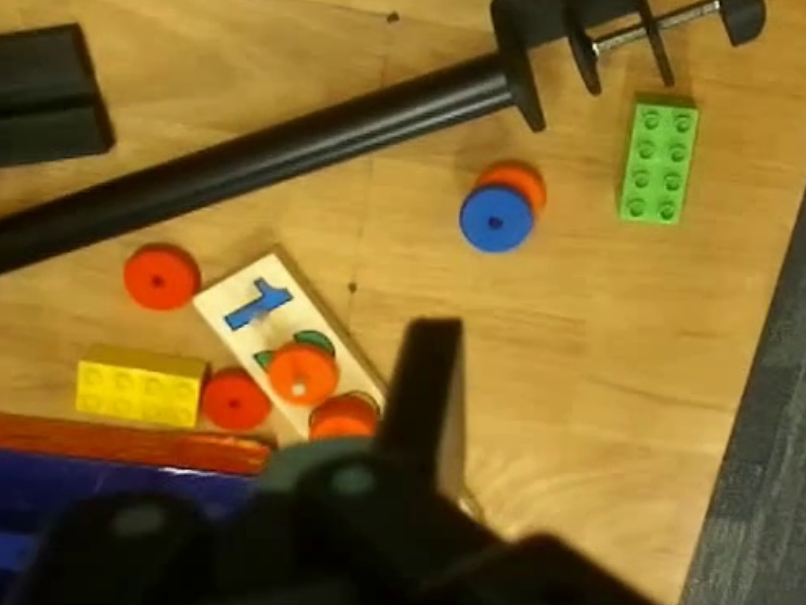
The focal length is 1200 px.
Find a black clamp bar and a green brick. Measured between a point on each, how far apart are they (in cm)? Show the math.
Black clamp bar: at (217, 175), depth ≈ 58.9 cm
Green brick: at (658, 162), depth ≈ 60.5 cm
Difference in the image plane ≈ 21.8 cm
Depth difference = 60.5 − 58.9 = 1.6 cm
Distance = √(difference in the image plane² + depth difference²) = √(21.8² + 1.6²) = 21.9 cm
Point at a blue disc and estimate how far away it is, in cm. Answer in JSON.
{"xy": [495, 219], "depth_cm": 61.7}
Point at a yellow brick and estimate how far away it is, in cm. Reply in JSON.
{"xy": [139, 388], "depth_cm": 65.0}
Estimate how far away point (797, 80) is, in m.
0.608
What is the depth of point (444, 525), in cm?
10.6
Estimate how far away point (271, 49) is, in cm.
59.4
